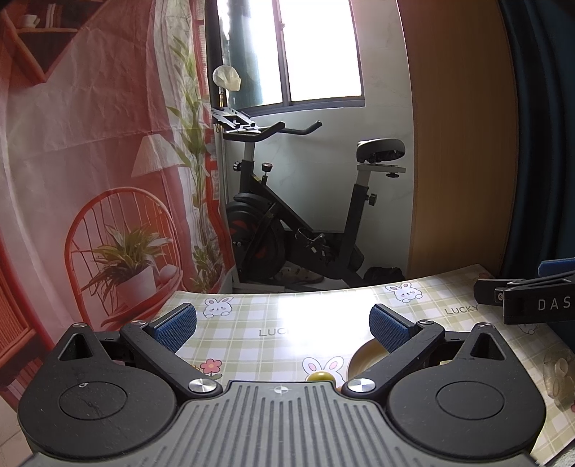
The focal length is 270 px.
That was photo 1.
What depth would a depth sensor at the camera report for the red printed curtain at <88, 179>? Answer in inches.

21.2

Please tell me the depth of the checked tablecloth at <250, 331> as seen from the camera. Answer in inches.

21.3

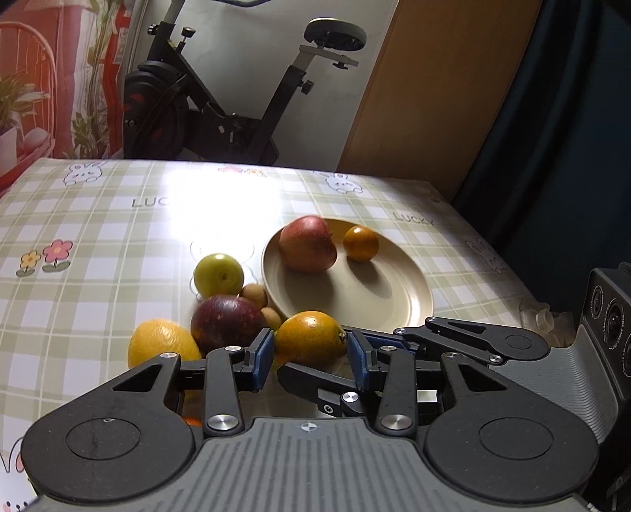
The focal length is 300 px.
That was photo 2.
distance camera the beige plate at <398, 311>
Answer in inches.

12.8

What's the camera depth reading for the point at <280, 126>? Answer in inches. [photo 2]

50.6

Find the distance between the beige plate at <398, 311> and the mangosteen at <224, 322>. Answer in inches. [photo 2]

8.1

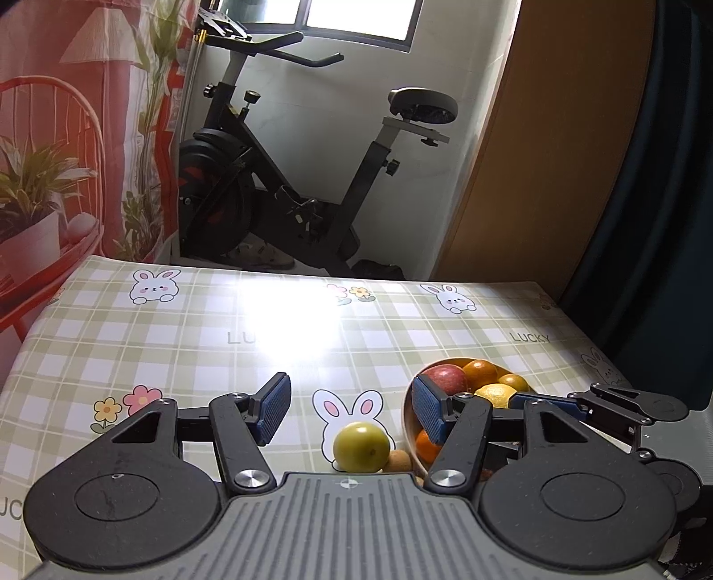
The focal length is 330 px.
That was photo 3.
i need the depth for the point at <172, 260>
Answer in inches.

44.5

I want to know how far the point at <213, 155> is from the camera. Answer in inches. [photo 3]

40.1

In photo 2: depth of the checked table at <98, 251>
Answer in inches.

10.6

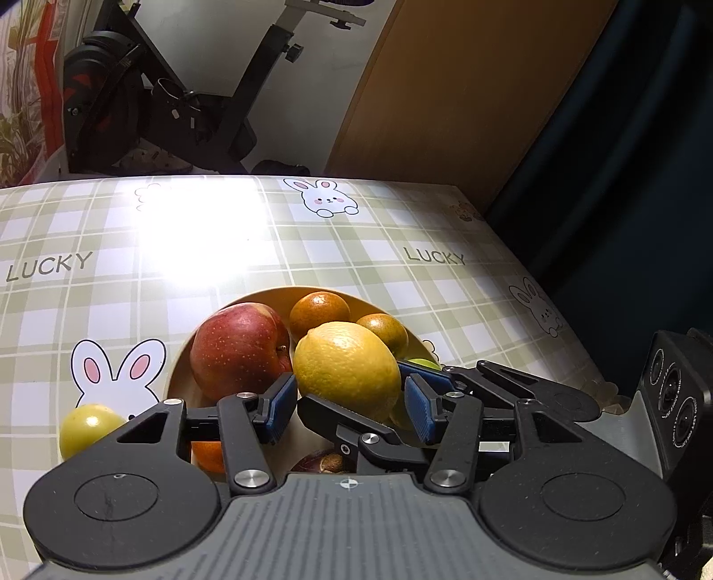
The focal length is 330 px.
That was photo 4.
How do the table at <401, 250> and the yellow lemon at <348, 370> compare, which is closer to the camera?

yellow lemon

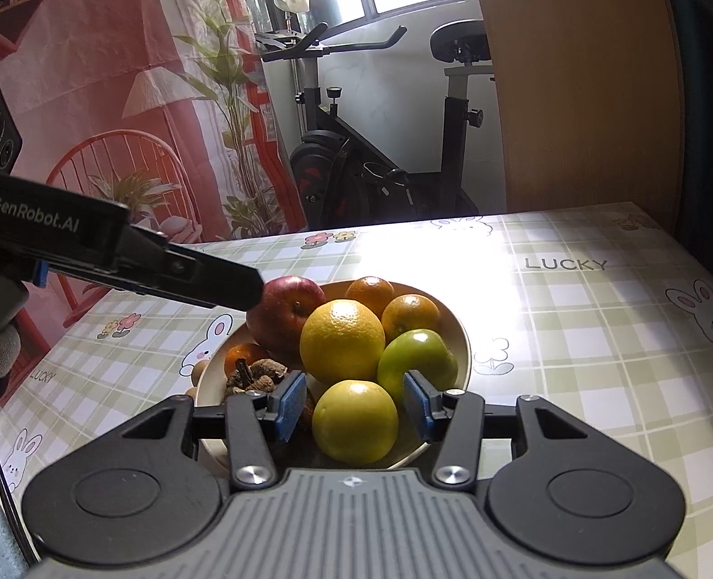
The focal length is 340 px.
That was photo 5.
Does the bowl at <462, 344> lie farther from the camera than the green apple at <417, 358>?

Yep.

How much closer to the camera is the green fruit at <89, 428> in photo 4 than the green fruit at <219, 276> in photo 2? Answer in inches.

5.2

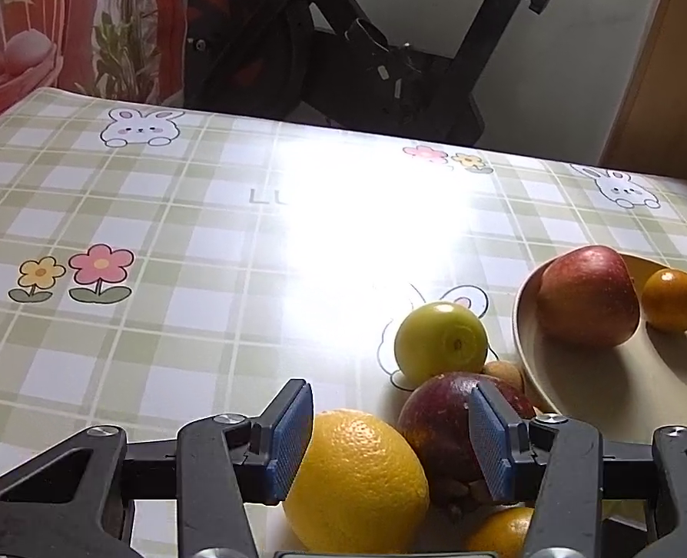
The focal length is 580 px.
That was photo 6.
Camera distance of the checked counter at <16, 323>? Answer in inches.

11.4

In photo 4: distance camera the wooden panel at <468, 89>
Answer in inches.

17.1

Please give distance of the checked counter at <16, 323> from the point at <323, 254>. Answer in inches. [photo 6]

7.8

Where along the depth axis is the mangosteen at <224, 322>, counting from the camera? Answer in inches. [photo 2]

7.8

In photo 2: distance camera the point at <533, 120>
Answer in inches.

18.0

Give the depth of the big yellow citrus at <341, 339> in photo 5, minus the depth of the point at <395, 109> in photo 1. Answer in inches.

-38.2

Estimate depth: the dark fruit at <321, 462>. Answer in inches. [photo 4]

5.9

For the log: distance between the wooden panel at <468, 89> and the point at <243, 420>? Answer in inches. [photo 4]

22.0

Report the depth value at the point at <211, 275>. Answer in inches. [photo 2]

9.7

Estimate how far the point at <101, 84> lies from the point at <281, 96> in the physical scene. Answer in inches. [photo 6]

19.0

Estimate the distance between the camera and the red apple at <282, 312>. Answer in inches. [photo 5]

9.6

